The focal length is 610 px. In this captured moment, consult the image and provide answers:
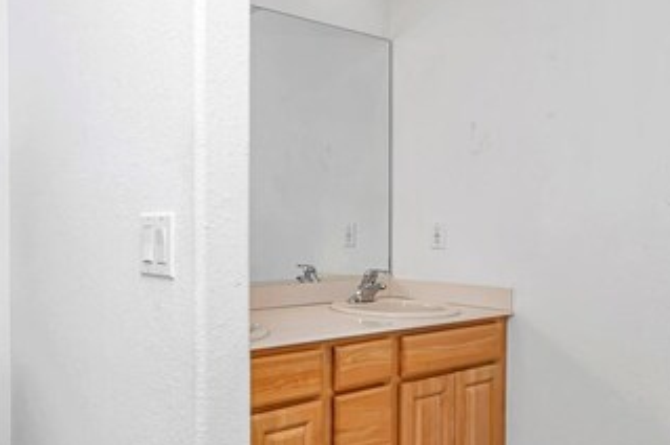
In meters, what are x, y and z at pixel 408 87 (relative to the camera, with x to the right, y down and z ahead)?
(0.30, -0.61, 2.87)

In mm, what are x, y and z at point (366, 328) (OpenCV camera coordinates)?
(86, 345, 2025)

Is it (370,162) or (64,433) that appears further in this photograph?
(370,162)

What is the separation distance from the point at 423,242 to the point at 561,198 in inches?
23.7

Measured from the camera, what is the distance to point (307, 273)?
2566 millimetres

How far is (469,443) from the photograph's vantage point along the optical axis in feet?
7.78

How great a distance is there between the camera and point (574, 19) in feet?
7.91

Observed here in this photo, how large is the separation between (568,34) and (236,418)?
1.98m

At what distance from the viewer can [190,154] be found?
39.3 inches

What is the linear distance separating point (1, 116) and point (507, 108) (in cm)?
188

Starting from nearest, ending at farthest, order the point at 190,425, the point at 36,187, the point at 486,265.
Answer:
the point at 190,425, the point at 36,187, the point at 486,265

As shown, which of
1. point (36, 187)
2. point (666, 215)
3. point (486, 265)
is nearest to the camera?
point (36, 187)

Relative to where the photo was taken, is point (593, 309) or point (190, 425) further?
point (593, 309)

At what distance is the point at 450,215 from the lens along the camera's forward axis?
2.73 meters

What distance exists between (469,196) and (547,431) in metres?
0.94

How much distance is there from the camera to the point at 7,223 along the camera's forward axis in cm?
168

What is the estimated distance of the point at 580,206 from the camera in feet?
7.82

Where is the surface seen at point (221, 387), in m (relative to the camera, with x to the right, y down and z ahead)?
(-0.20, 0.28, 1.02)

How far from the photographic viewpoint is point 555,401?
96.0 inches

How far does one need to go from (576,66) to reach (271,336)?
1.50 metres

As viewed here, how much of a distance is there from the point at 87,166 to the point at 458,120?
5.89 ft

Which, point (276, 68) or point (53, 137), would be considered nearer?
point (53, 137)

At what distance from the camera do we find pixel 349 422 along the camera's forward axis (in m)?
1.91
